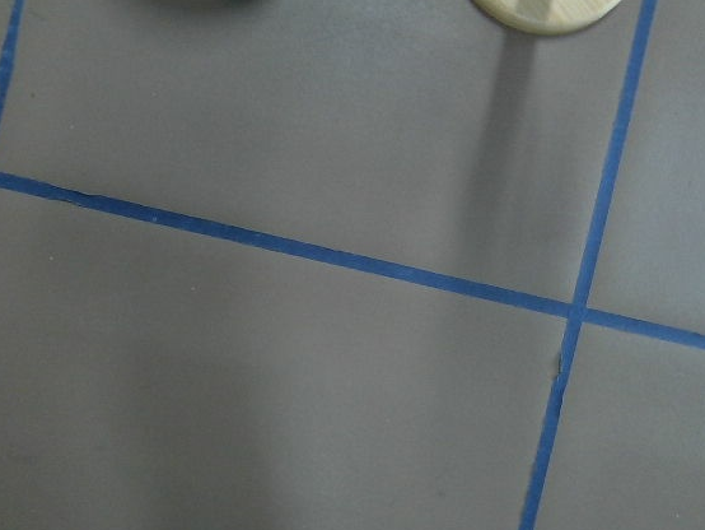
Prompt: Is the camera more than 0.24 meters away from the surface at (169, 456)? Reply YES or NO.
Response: YES

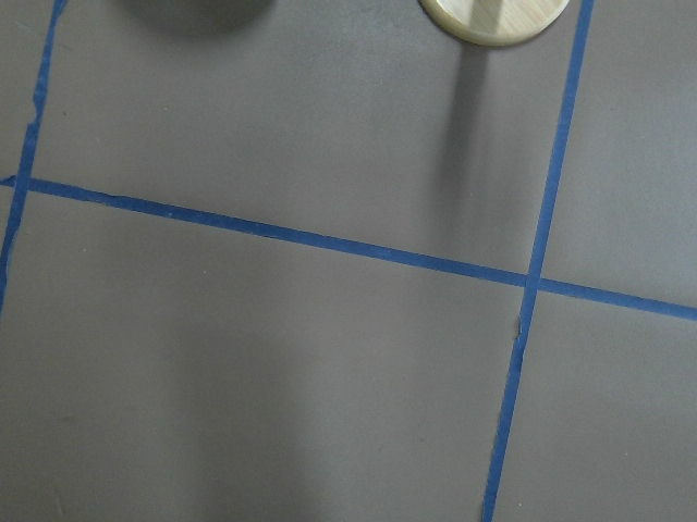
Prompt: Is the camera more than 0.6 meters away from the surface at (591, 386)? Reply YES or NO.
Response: NO

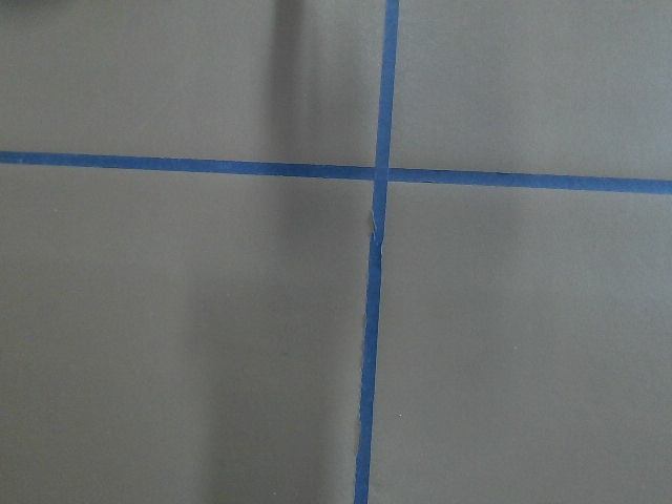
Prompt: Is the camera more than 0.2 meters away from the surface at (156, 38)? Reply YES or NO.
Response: YES

